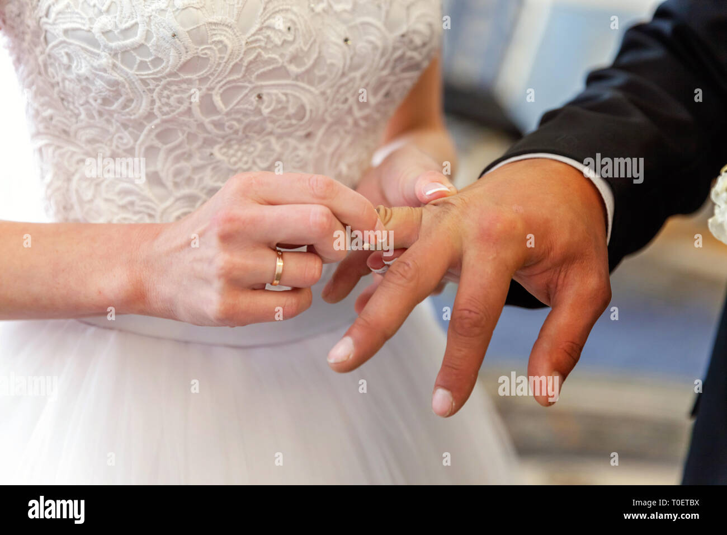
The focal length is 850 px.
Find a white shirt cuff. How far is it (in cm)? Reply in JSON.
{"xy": [584, 171], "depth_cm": 50.4}
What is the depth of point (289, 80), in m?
0.486
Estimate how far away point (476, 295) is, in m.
0.447
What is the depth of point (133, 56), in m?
0.454
